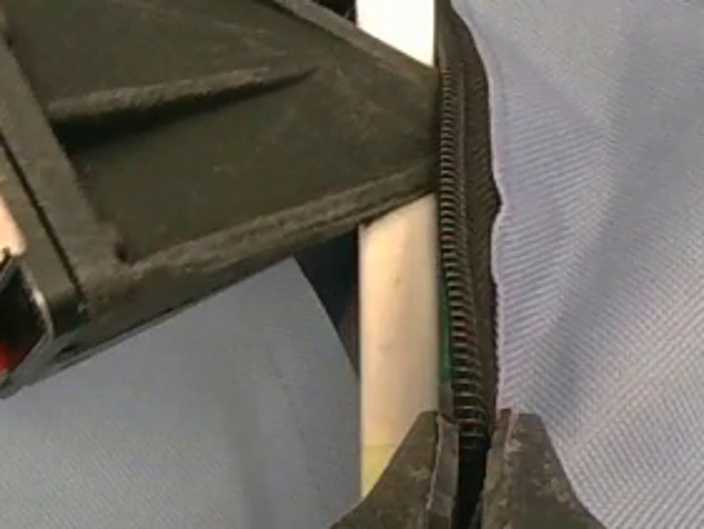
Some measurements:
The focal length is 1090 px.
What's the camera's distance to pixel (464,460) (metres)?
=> 0.123 m
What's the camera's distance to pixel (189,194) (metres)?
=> 0.152 m
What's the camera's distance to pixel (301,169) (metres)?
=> 0.163 m
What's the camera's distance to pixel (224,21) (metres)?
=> 0.163 m
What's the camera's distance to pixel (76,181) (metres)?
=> 0.132 m
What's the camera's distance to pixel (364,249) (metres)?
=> 0.177 m
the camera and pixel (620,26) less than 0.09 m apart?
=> no
